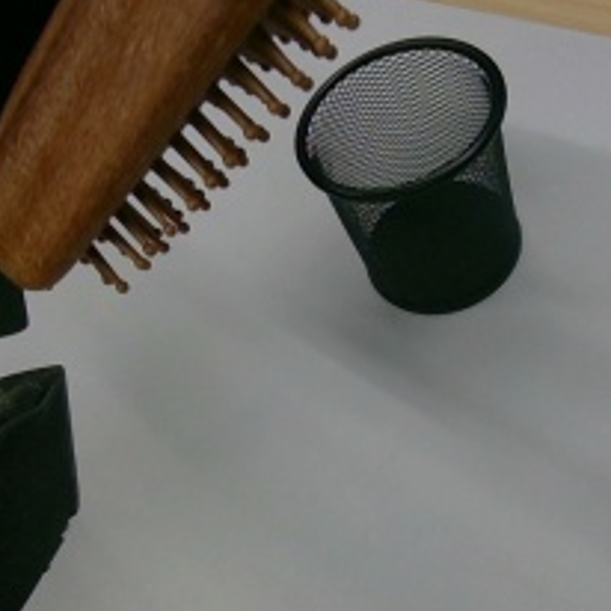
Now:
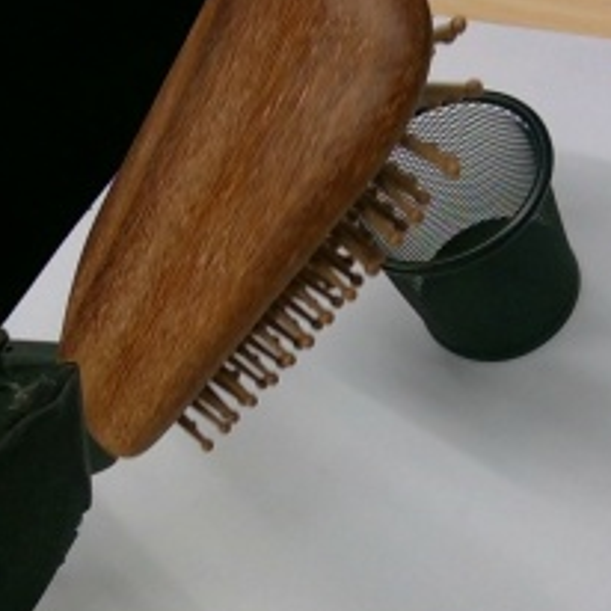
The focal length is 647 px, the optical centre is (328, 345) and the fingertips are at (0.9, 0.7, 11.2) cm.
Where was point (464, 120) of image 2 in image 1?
[422, 66]
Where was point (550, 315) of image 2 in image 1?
[491, 271]
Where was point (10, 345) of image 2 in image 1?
out of view
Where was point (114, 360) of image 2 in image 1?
[23, 186]
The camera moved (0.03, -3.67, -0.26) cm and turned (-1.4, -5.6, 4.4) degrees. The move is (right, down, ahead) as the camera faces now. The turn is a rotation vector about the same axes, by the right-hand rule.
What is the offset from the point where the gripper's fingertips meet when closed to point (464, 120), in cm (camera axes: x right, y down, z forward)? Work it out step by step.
Match in image 1: (422, 66)
Lens distortion: small
With the camera's turn undone = (422, 66) rotated by (1.4, 5.6, -4.4) degrees = (466, 33)
Disparity in y = 33 - 120 = -87 px
Pixels from centre = 33 - 345 = -312 px
Depth = (focal length * move down - pixels from centre * move ahead) / disparity = (647 * (-3.67) - (-312) * (-0.26)) / (-87) = (-2374.49 - 81.12) / (-87) = -2455.61 / (-87) = 28.2 cm
Right of the camera = (x - centre x) * depth / focal length = (464 - 328) * 28.2 / 647 = 5.9 cm
Down from the camera = (y - centre y) * depth / focal length = (120 - 345) * 28.2 / 647 = -9.8 cm
Offset = (right, down, depth) - fingertips = (5.9, -9.8, 28.2) - (0.9, 0.7, 11.2) = (5.0, -10.5, 17.0) cm
Between the fingers? no
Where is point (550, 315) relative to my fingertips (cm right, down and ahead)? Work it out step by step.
Match in image 1: (491, 271)
Lens distortion: small
With the camera's turn undone = (491, 271) rotated by (1.4, 5.6, -4.4) degrees = (554, 237)
Disparity in y = 237 - 315 = -78 px
Pixels from centre = 237 - 345 = -108 px
Depth = (focal length * move down - pixels from centre * move ahead) / disparity = (647 * (-3.67) - (-108) * (-0.26)) / (-78) = (-2374.49 - 28.08) / (-78) = -2402.57 / (-78) = 30.8 cm
Right of the camera = (x - centre x) * depth / focal length = (550 - 328) * 30.8 / 647 = 10.6 cm
Down from the camera = (y - centre y) * depth / focal length = (315 - 345) * 30.8 / 647 = -1.4 cm
Offset = (right, down, depth) - fingertips = (10.6, -1.4, 30.8) - (0.9, 0.7, 11.2) = (9.7, -2.1, 19.6) cm
Between the fingers? no
